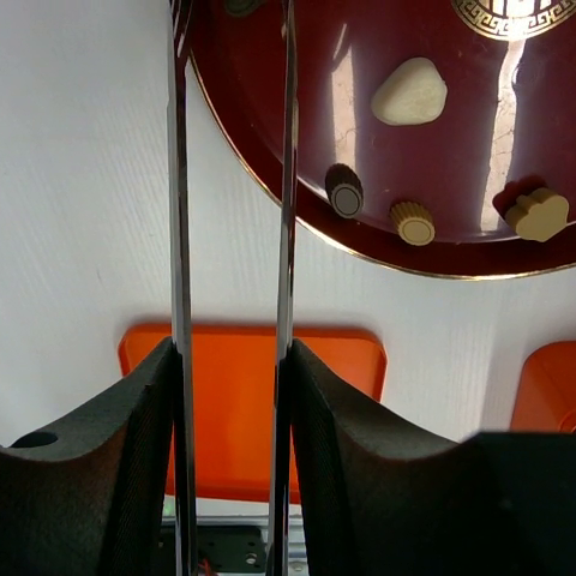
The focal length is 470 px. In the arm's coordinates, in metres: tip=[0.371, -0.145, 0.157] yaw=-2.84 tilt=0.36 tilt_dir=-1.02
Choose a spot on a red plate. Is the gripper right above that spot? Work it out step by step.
Red plate: at (533, 119)
Where the gripper would land: (255, 198)
Offset right in the image ≈ 0.138 m
Offset up in the image ≈ 0.048 m
Image right, in the arm's axes = (cos(yaw), sin(yaw)) = (cos(-2.84), sin(-2.84)) = (-0.955, -0.297)
Image up, in the arm's axes = (-sin(yaw), cos(yaw)) = (0.297, -0.955)
Move = offset right × image right + offset up × image up = 0.138 × (-0.955, -0.297) + 0.048 × (0.297, -0.955) = (-0.118, -0.087) m
New position = tip + move = (0.371, -0.145) + (-0.118, -0.087) = (0.253, -0.232) m
Length of the move = √((-0.118)² + (-0.087)²) = 0.147 m
Lined up (within 0.02 m)? 0.147 ≥ 0.02, so no
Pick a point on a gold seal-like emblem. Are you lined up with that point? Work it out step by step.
Gold seal-like emblem: at (507, 21)
Where the gripper would land: (255, 198)
Offset right in the image ≈ 0.112 m
Offset up in the image ≈ 0.091 m
Image right, in the arm's axes = (cos(yaw), sin(yaw)) = (cos(-2.84), sin(-2.84)) = (-0.955, -0.297)
Image up, in the arm's axes = (-sin(yaw), cos(yaw)) = (0.297, -0.955)
Move = offset right × image right + offset up × image up = 0.112 × (-0.955, -0.297) + 0.091 × (0.297, -0.955) = (-0.080, -0.120) m
New position = tip + move = (0.371, -0.145) + (-0.080, -0.120) = (0.291, -0.265) m
Length of the move = √((-0.080)² + (-0.120)²) = 0.144 m
Lined up (within 0.02 m)? 0.144 ≥ 0.02, so no
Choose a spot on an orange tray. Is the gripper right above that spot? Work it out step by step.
Orange tray: at (234, 359)
Where the gripper would land: (255, 198)
Offset right in the image ≈ -0.013 m
Offset up in the image ≈ -0.122 m
Image right, in the arm's axes = (cos(yaw), sin(yaw)) = (cos(-2.84), sin(-2.84)) = (-0.955, -0.297)
Image up, in the arm's axes = (-sin(yaw), cos(yaw)) = (0.297, -0.955)
Move = offset right × image right + offset up × image up = -0.013 × (-0.955, -0.297) + (-0.122) × (0.297, -0.955) = (-0.024, 0.120) m
New position = tip + move = (0.371, -0.145) + (-0.024, 0.120) = (0.347, -0.025) m
Length of the move = √((-0.024)² + 0.120²) = 0.122 m
Lined up (within 0.02 m)? 0.122 ≥ 0.02, so no
